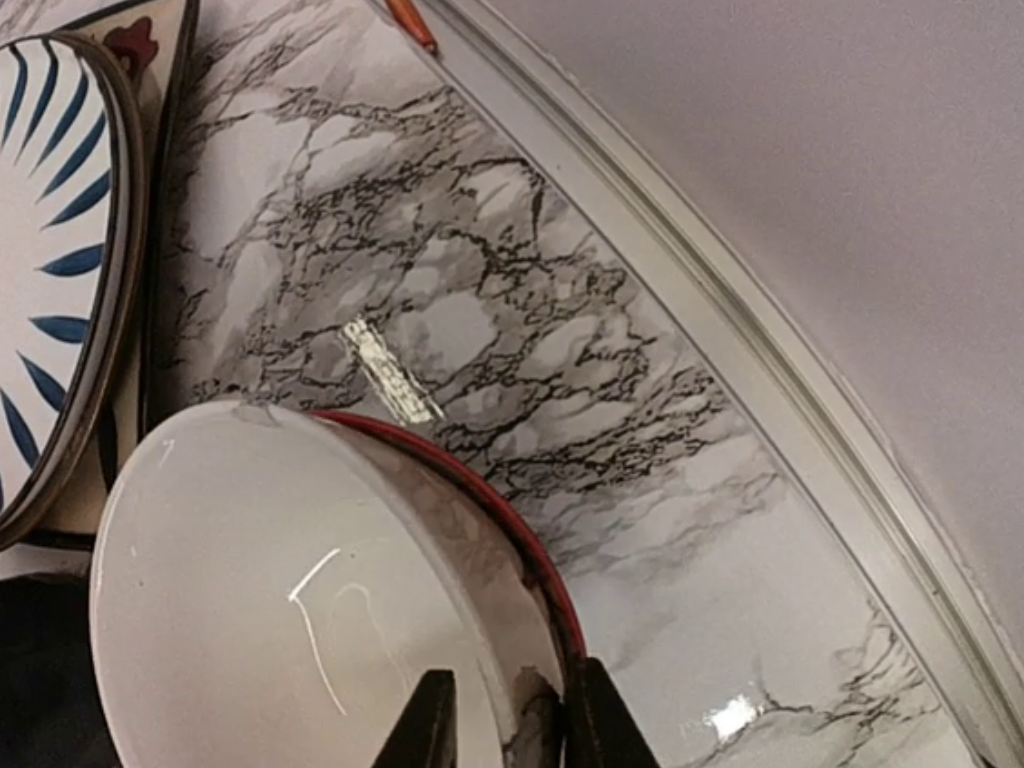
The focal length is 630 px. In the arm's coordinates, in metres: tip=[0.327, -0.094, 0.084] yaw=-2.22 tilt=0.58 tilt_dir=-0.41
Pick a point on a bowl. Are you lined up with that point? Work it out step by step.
Bowl: at (289, 567)
Spot straight below the gripper: (542, 587)
Error right in the picture ≈ -0.056 m
Error up in the picture ≈ 0.011 m
Picture right, in the arm's axes = (cos(yaw), sin(yaw)) = (cos(-2.22), sin(-2.22)) = (-0.605, -0.797)
Picture up, in the arm's axes = (-sin(yaw), cos(yaw)) = (0.797, -0.605)
Move = error right × picture right + error up × picture up = -0.056 × (-0.605, -0.797) + 0.011 × (0.797, -0.605) = (0.043, 0.038) m
New position = tip + move = (0.327, -0.094) + (0.043, 0.038) = (0.370, -0.056) m
Length of the move = √(0.043² + 0.038²) = 0.057 m
Lined up (within 0.02 m)? 0.057 ≥ 0.02, so no
